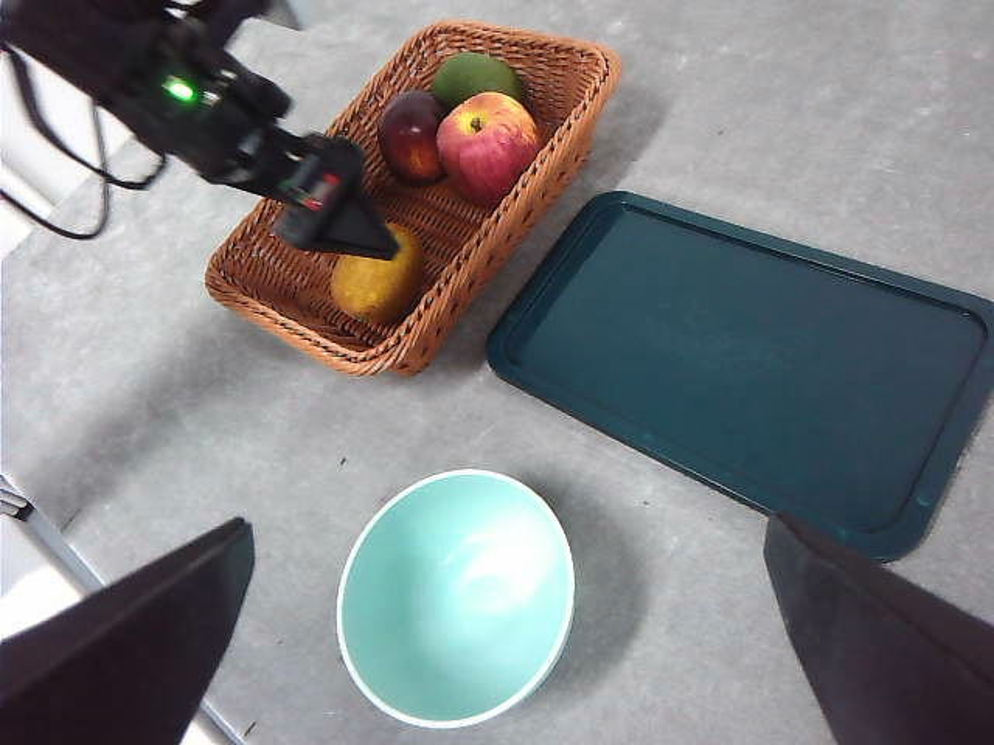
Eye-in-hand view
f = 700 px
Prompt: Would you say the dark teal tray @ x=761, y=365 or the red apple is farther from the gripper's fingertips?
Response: The red apple

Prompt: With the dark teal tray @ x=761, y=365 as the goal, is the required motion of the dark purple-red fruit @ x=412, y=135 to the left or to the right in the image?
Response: Right

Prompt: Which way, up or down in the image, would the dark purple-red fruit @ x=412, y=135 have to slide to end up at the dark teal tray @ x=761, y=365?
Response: Down

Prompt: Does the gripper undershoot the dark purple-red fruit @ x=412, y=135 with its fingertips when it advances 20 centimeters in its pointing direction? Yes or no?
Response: Yes

